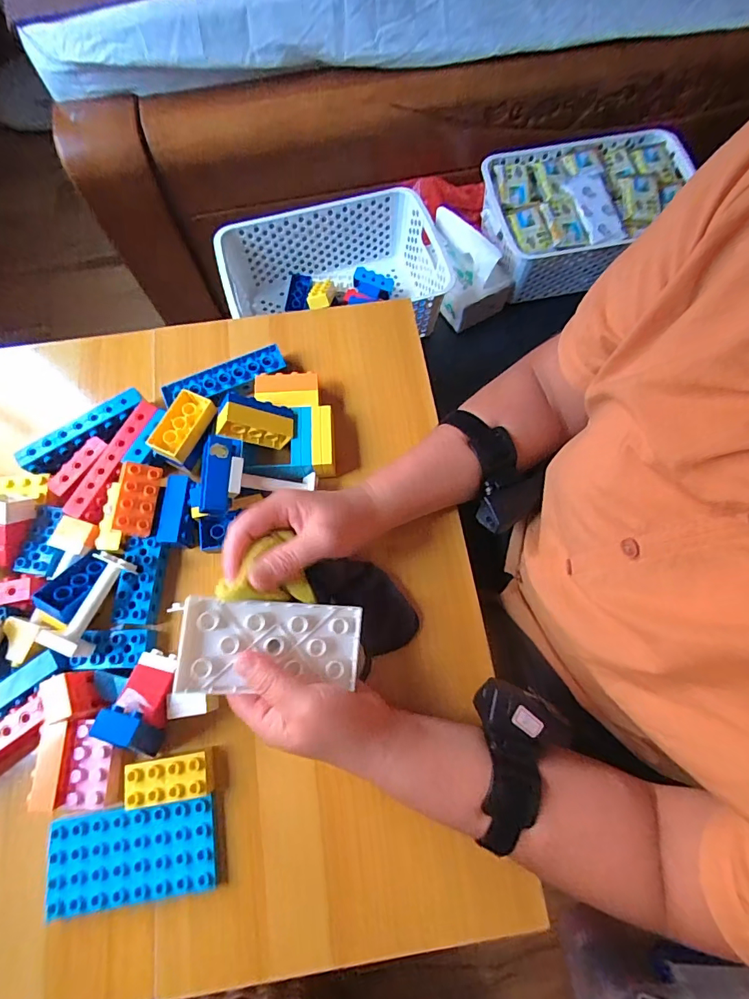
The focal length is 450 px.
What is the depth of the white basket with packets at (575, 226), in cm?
70.7
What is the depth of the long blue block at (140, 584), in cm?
40.9
